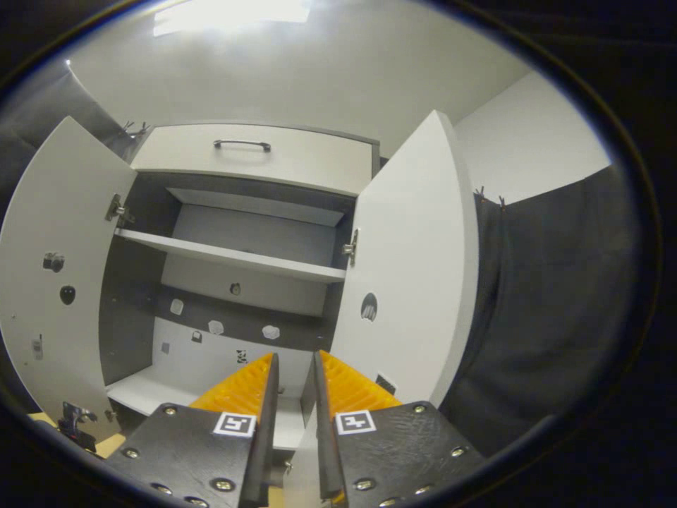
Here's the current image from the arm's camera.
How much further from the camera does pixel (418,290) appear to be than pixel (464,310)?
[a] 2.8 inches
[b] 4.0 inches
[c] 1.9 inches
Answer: c
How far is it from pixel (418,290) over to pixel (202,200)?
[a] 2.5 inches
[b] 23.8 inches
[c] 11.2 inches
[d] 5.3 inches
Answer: b
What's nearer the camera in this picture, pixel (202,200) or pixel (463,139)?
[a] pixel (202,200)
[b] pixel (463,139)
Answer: a
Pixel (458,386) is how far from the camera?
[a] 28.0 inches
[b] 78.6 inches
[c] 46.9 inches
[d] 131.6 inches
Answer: a
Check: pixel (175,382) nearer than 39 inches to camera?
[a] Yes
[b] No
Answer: a
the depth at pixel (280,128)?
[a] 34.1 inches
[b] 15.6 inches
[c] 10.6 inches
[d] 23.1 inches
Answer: b
